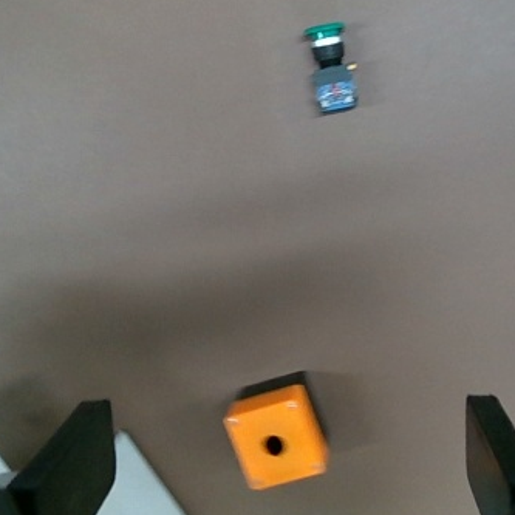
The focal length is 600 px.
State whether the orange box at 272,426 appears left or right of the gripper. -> Left.
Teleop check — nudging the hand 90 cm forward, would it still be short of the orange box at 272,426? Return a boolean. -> False
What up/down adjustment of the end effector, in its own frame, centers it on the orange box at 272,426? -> Down by 20.7 cm.
